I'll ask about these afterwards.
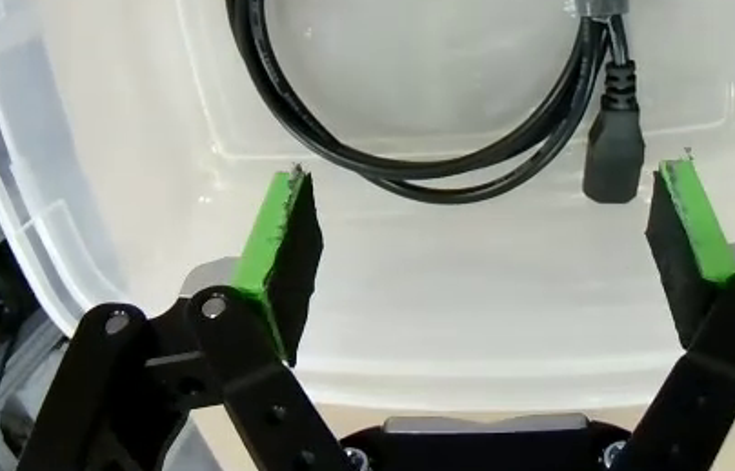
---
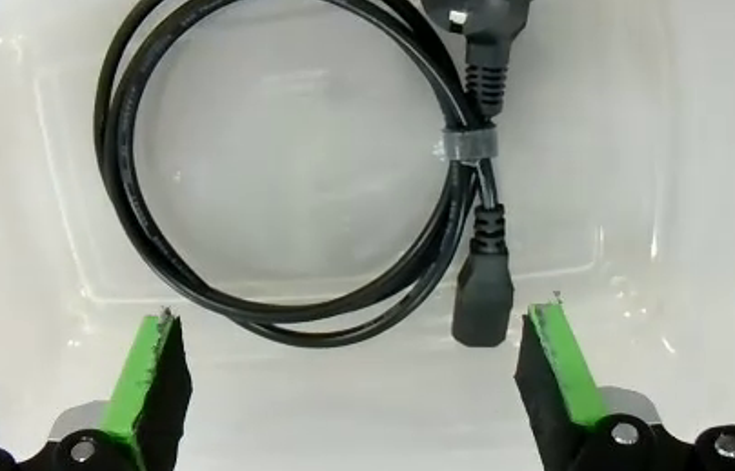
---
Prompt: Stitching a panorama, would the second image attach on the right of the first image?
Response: yes

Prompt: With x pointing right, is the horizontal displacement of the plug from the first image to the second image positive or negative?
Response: negative

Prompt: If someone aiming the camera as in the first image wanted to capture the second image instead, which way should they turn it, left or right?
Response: right

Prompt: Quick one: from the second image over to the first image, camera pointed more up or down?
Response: down

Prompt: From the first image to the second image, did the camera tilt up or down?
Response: up

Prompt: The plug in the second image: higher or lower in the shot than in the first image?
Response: lower

